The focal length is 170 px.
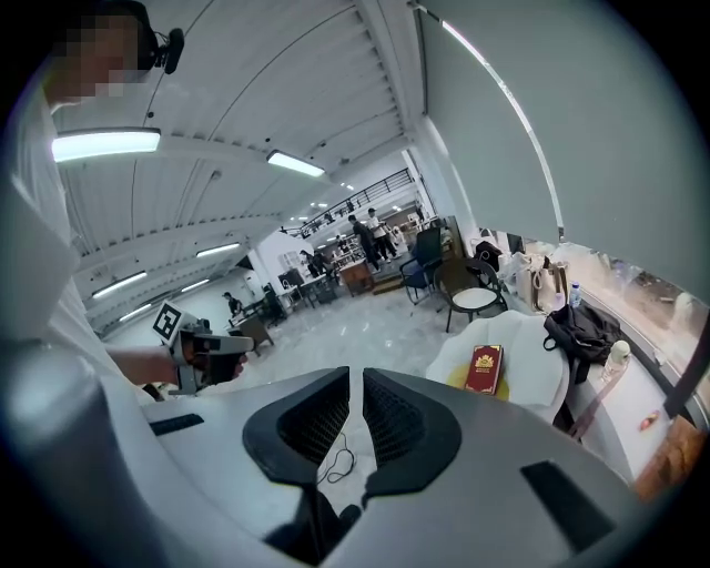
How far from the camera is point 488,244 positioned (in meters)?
1.431

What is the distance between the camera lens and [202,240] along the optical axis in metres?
2.885

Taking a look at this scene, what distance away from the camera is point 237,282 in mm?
4530

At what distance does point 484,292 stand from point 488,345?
572 mm

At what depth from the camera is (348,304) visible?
366.5cm

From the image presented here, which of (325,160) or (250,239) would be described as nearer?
(325,160)

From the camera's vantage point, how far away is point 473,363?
2.642ft

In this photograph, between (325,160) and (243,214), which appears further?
(243,214)

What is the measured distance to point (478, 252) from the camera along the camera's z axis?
150.0 cm

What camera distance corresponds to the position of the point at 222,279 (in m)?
4.278

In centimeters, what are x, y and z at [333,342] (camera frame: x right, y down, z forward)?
(-33.9, 87.4, 245.1)

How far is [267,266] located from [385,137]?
13.818 feet

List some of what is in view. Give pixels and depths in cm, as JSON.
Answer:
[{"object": "book", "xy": [484, 369], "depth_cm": 72.3}]

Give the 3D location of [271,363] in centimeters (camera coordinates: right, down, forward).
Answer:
(-145.2, 135.6, 256.0)

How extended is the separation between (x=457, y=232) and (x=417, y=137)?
1730 mm

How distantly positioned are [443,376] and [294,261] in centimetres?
449.1

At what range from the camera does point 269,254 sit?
4382 millimetres

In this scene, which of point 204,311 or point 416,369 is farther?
point 204,311
